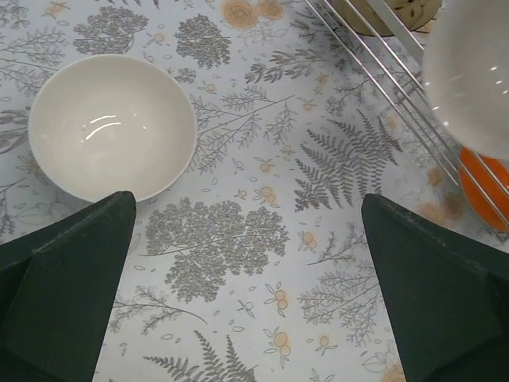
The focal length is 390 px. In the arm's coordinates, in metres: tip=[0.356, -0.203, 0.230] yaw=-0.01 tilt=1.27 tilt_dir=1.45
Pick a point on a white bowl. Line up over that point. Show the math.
White bowl: pixel (114, 126)
Going straight down, the gripper lands at: (165, 258)
Error right in the picture ≈ -0.056 m
Error up in the picture ≈ 0.108 m
Picture right, in the arm's axes = (cos(yaw), sin(yaw)) = (cos(-0.01), sin(-0.01)) = (1.000, -0.010)
Picture up, in the arm's axes = (-sin(yaw), cos(yaw)) = (0.010, 1.000)
Move = error right · picture right + error up · picture up = -0.056 · (1.000, -0.010) + 0.108 · (0.010, 1.000) = (-0.055, 0.109) m
Goal = tip + move = (0.356, -0.203) + (-0.055, 0.109) = (0.301, -0.094) m
Distance to move = √((-0.055)² + 0.109²) = 0.122 m
Lined up to begin with (within 0.02 m)? 0.122 ≥ 0.02, so no
